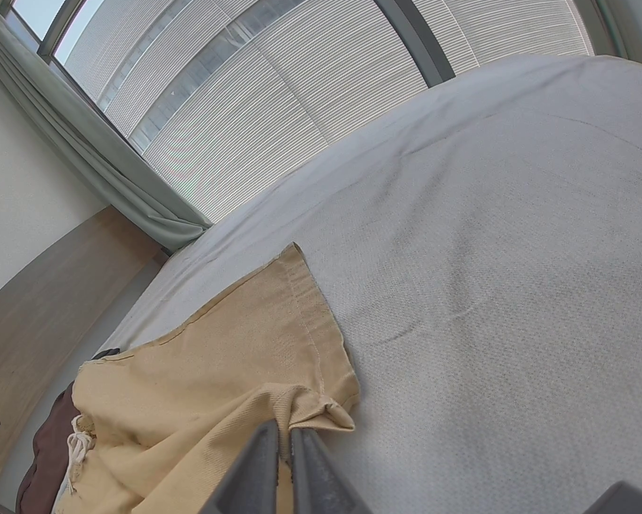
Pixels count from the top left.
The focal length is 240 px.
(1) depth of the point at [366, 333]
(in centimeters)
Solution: 14.7 cm
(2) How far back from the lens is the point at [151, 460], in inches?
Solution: 3.4 in
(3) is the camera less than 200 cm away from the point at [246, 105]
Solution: yes
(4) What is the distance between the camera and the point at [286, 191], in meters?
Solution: 0.677 m
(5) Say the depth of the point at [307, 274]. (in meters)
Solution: 0.239 m
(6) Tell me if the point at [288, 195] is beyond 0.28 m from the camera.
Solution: yes
